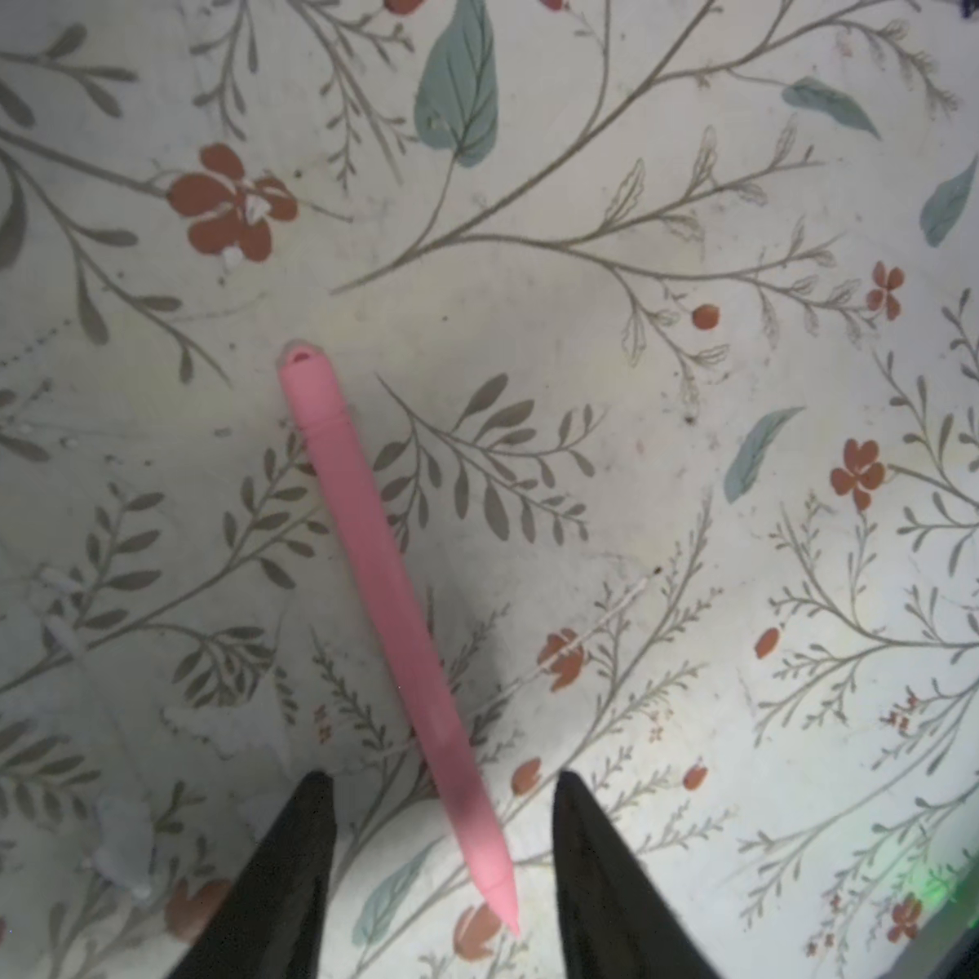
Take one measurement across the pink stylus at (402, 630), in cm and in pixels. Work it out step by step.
True size ≈ 12.3 cm
Edges: (294, 343), (516, 933)
Size in pixels = sqrt((516 - 294)^2 + (933 - 343)^2) = 630 px
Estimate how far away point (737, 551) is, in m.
0.133
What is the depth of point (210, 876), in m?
0.097
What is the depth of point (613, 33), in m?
0.114
